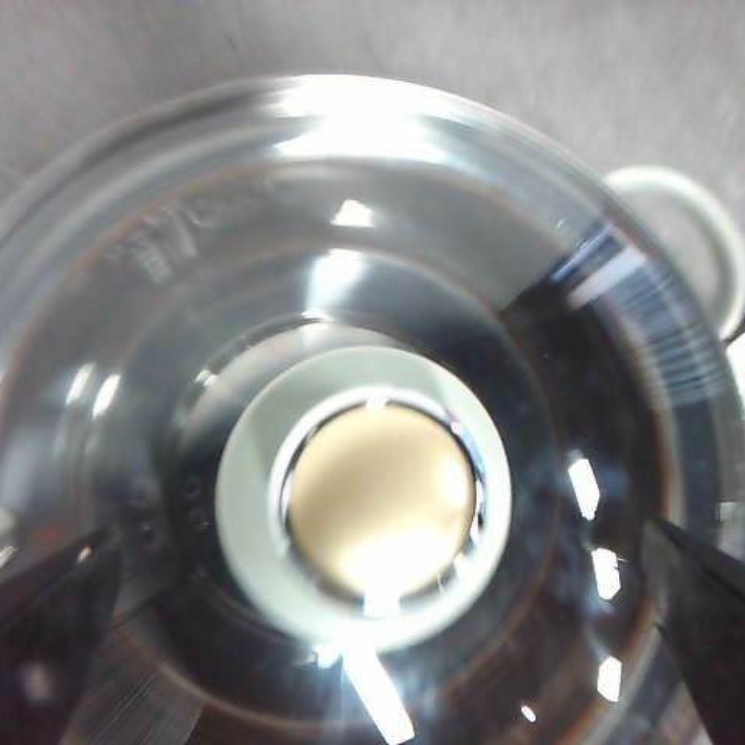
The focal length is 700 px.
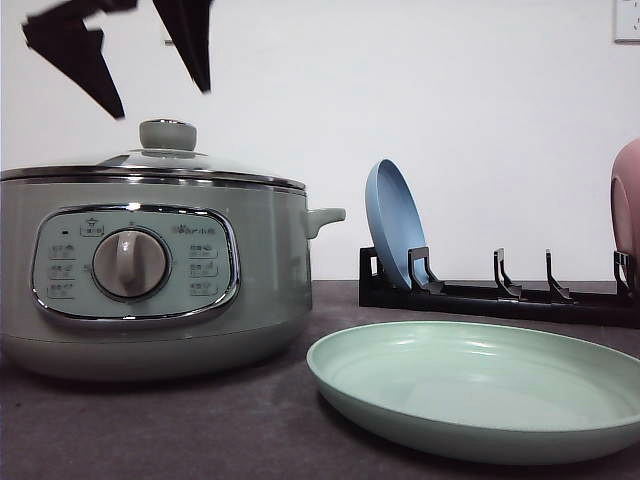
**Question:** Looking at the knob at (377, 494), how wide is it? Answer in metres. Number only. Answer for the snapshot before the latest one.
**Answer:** 0.039

